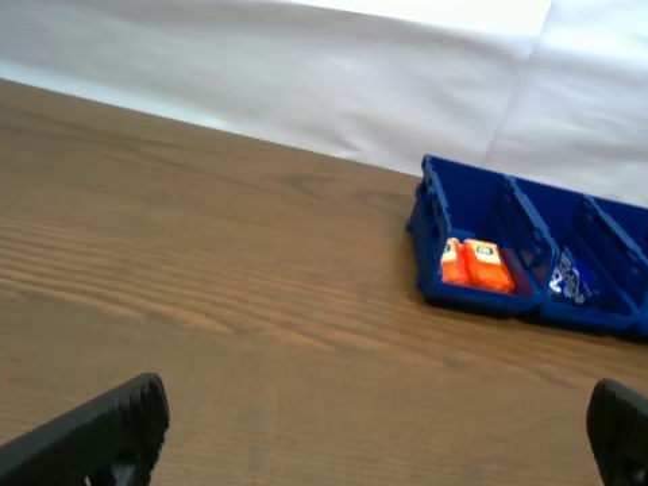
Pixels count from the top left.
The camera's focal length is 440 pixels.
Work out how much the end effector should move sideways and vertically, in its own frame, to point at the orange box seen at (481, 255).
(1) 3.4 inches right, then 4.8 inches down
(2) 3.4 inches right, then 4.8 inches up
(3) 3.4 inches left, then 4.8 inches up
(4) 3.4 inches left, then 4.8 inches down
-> (1) 3.4 inches right, then 4.8 inches down
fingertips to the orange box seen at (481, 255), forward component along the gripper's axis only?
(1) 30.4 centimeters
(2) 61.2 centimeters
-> (1) 30.4 centimeters
